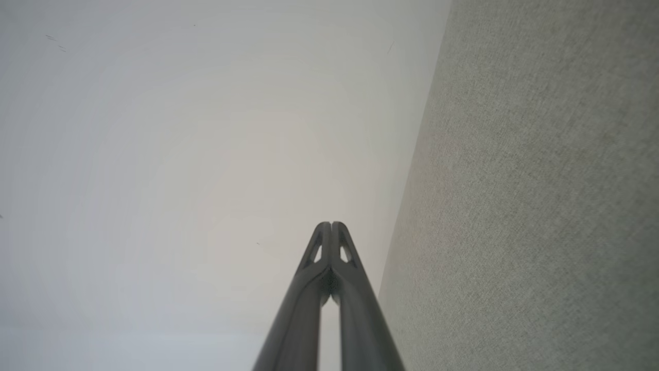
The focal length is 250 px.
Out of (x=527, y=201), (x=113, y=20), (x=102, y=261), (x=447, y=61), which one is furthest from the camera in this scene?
(x=102, y=261)

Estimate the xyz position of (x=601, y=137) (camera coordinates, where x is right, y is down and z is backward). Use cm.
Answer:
(12.2, -2.1, -10.7)

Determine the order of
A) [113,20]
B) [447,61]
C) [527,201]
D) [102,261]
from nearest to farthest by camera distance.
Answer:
1. [527,201]
2. [447,61]
3. [113,20]
4. [102,261]

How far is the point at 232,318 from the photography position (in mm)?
757

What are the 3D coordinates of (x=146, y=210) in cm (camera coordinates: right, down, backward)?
(-42.3, 6.0, -57.7)

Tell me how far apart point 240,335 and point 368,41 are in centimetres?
89.1

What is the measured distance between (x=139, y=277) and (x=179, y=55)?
57.3cm

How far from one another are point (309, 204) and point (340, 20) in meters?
0.379

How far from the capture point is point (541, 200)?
0.455 feet

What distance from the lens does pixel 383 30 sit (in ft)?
1.506

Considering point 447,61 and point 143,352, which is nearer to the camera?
point 447,61

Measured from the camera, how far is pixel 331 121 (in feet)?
1.726

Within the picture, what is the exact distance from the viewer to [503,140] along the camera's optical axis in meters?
0.170

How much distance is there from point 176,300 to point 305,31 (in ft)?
2.515

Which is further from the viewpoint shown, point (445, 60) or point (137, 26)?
point (137, 26)

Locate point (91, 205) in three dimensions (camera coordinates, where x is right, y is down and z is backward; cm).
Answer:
(-53.9, 4.8, -55.5)

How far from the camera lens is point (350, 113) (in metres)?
0.522

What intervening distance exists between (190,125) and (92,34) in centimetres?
21.4

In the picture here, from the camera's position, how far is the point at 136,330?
2.414ft

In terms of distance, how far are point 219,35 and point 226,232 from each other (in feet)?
1.403

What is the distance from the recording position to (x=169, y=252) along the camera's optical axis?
0.636 meters

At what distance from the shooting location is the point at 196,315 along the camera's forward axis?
29.19 inches

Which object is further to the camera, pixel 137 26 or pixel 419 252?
pixel 137 26
